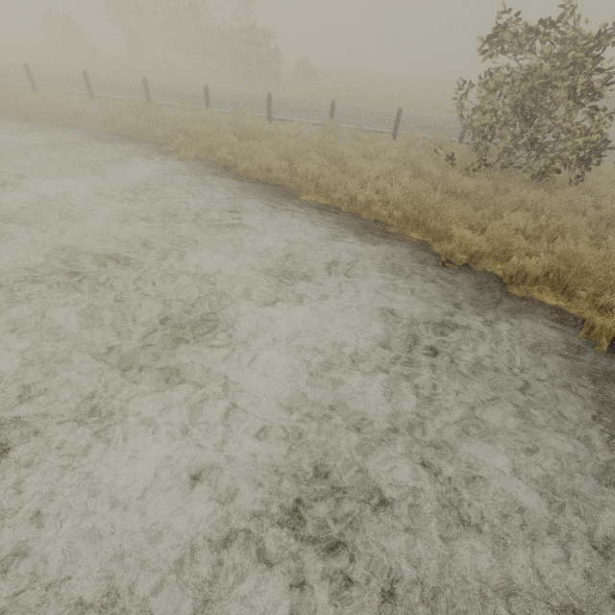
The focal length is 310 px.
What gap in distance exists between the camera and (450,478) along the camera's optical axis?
2.80 metres

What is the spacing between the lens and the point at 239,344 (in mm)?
3816

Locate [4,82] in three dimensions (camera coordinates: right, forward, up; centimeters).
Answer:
(-1136, 1152, 844)

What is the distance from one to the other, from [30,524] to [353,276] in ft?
14.8

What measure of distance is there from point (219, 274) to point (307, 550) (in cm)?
377

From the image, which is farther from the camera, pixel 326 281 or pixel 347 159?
pixel 347 159

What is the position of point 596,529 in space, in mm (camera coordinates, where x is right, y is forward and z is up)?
(2401, 2557, -1850)

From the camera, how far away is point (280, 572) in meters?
2.22

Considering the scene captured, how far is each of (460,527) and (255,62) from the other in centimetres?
2749

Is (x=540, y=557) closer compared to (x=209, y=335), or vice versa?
(x=540, y=557)

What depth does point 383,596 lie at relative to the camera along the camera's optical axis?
7.09ft

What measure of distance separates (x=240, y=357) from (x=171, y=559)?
6.21 ft

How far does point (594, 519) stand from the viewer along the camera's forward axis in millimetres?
2611

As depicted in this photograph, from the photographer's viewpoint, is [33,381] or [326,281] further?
[326,281]

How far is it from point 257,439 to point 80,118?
13624mm

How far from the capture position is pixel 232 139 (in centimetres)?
952

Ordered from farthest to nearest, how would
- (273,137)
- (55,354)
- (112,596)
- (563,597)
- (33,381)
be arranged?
(273,137)
(55,354)
(33,381)
(563,597)
(112,596)

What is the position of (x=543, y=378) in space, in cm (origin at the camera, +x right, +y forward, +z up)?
(285, 372, -85)

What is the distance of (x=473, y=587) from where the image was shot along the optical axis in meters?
2.22

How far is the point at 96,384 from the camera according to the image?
3246 mm

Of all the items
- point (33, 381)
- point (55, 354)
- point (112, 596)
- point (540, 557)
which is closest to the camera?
point (112, 596)

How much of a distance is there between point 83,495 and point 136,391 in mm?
985
